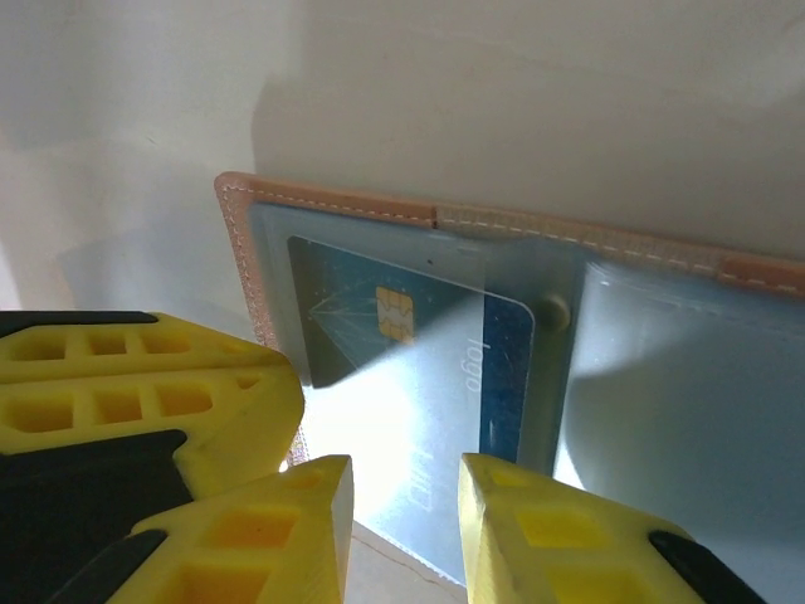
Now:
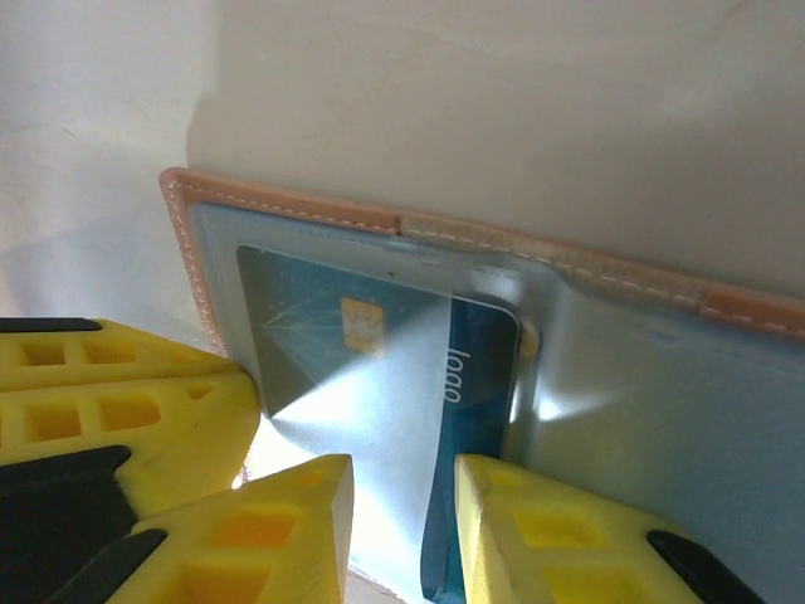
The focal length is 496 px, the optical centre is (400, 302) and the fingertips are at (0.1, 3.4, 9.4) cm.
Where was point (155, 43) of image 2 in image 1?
[233, 55]
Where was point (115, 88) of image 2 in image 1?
[190, 98]
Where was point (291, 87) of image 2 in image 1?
[362, 96]
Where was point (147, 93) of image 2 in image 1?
[221, 102]
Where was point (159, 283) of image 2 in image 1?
[217, 276]
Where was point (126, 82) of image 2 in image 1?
[202, 92]
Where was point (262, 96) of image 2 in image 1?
[333, 103]
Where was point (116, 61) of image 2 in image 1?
[194, 72]
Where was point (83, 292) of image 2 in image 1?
[150, 284]
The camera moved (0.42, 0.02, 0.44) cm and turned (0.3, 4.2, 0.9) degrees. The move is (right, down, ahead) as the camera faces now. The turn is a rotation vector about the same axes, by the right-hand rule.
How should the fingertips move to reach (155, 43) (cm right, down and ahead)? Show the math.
In image 1: (233, 55)
Lens distortion: small
Without the rotation = (233, 55) rotated by (-0.3, -4.2, -0.9) degrees = (188, 54)
Parallax in x = 188 - 155 = 33 px
Pixels from centre = 188 - 400 = -212 px
Depth = (focal length * move right - pixels from centre * move ahead) / parallax = (496 * 0.42 - (-212) * 0.44) / 33 = (208.32 - (-93.28)) / 33 = 301.6 / 33 = 9.1 cm
Right of the camera = (x - centre x) * depth / focal length = (155 - 400) * 9.1 / 496 = -4.5 cm
Down from the camera = (y - centre y) * depth / focal length = (43 - 302) * 9.1 / 496 = -4.8 cm
From the fingertips = (right, down, depth) - fingertips = (-4.5, -4.8, 9.1) - (0.1, 3.4, 9.4) = (-4.6, -8.2, -0.3) cm
Would the fingertips close on that exact spot? no
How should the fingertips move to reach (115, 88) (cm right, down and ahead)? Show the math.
In image 1: (190, 98)
Lens distortion: small
Without the rotation = (190, 98) rotated by (-0.3, -4.2, -0.9) degrees = (143, 98)
Parallax in x = 143 - 115 = 28 px
Pixels from centre = 143 - 400 = -257 px
Depth = (focal length * move right - pixels from centre * move ahead) / parallax = (496 * 0.42 - (-257) * 0.44) / 28 = (208.32 - (-113.08)) / 28 = 321.4 / 28 = 11.5 cm
Right of the camera = (x - centre x) * depth / focal length = (115 - 400) * 11.5 / 496 = -6.6 cm
Down from the camera = (y - centre y) * depth / focal length = (88 - 302) * 11.5 / 496 = -5.0 cm
From the fingertips = (right, down, depth) - fingertips = (-6.6, -5.0, 11.5) - (0.1, 3.4, 9.4) = (-6.7, -8.4, 2.1) cm
Would the fingertips close on that exact spot? no
